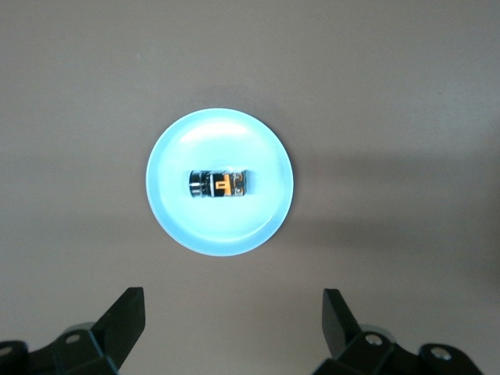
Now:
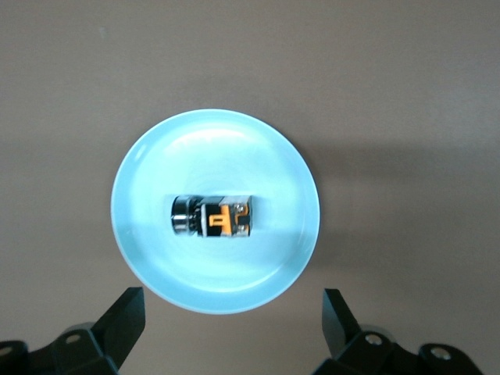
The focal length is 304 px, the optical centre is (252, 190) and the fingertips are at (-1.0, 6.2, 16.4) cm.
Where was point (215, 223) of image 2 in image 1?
[220, 187]
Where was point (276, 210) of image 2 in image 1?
[263, 180]
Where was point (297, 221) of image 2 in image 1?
[278, 188]
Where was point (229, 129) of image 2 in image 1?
[229, 122]
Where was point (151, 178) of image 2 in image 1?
[174, 158]
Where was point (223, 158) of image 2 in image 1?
[225, 144]
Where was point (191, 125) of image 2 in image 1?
[202, 119]
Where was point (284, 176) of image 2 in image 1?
[268, 156]
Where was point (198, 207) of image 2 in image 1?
[207, 176]
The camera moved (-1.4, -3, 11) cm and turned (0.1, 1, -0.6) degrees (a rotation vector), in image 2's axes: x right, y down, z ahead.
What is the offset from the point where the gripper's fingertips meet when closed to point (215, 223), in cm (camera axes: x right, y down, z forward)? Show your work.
Match in image 1: (220, 187)
Lens distortion: small
Corrected for the turn = (220, 187) rotated by (-0.1, -1, 0.6) degrees = (215, 187)
Parallax in y = 187 - 223 = -36 px
Pixels from centre = 187 - 190 = -3 px
Depth = (focal length * move down - pixels from centre * move ahead) / parallax = (304 * (-3) - (-3) * 11) / (-36) = (-912 - (-33)) / (-36) = -879 / (-36) = 24.4 cm
Right of the camera = (x - centre x) * depth / focal length = (215 - 252) * 24.4 / 304 = -3.0 cm
Down from the camera = (y - centre y) * depth / focal length = (223 - 190) * 24.4 / 304 = 2.6 cm
From the fingertips = (right, down, depth) - fingertips = (-3.0, 2.6, 24.4) - (-1.0, 6.2, 16.4) = (-2.0, -3.6, 8.0) cm
Between the fingers? no
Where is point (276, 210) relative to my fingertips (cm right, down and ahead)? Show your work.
Match in image 1: (263, 180)
Lens distortion: small
Corrected for the turn = (263, 180) rotated by (-0.1, -1, 0.6) degrees = (258, 181)
Parallax in y = 181 - 210 = -29 px
Pixels from centre = 181 - 190 = -9 px
Depth = (focal length * move down - pixels from centre * move ahead) / parallax = (304 * (-3) - (-9) * 11) / (-29) = (-912 - (-99)) / (-29) = -813 / (-29) = 28.0 cm
Right of the camera = (x - centre x) * depth / focal length = (276 - 252) * 28.0 / 304 = 2.2 cm
Down from the camera = (y - centre y) * depth / focal length = (210 - 190) * 28.0 / 304 = 1.8 cm
From the fingertips = (right, down, depth) - fingertips = (2.2, 1.8, 28.0) - (-1.0, 6.2, 16.4) = (3.2, -4.4, 11.6) cm
Between the fingers? no
